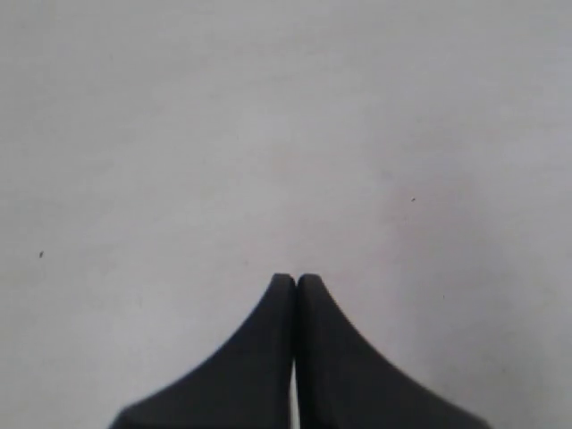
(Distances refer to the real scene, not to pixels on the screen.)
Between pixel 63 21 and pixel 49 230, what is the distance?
20.3 cm

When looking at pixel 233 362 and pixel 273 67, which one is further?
pixel 273 67

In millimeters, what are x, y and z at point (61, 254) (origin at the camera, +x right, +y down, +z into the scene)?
(-175, 46, 348)

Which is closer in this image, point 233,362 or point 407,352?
point 233,362

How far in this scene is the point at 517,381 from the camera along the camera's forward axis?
12.41 inches

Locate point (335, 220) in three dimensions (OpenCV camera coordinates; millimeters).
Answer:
(41, 20, 357)

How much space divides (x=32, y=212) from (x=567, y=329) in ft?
1.385

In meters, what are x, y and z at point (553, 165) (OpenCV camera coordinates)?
(0.224, -0.025, 0.372)

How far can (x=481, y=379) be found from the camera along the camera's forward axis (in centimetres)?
31.6

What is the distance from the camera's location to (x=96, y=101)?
392 millimetres

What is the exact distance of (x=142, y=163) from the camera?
0.373 m

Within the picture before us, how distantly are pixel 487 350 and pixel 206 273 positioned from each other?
0.216m

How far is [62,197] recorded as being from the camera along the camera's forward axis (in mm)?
364

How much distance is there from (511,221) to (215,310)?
0.800 ft

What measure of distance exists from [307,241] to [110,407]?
183mm

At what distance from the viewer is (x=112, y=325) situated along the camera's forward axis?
329 millimetres

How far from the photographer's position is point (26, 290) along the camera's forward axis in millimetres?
339

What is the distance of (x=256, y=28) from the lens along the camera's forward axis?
0.417 meters

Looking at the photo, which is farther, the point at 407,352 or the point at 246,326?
the point at 407,352

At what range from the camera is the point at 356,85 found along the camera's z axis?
1.307ft

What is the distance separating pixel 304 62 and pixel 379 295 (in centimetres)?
21.7
